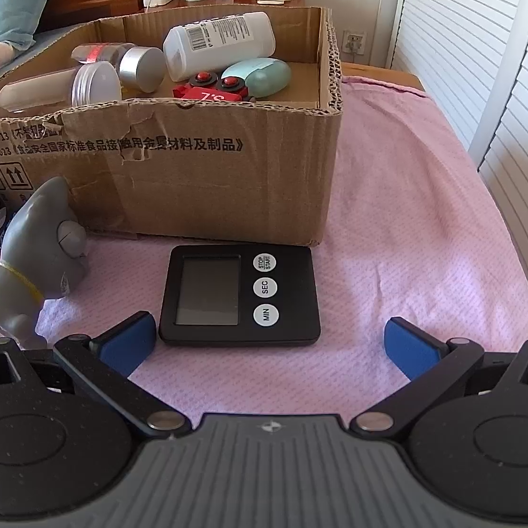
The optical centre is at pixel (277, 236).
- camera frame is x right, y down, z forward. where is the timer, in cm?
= (-1.3, 2.6, 15.2)
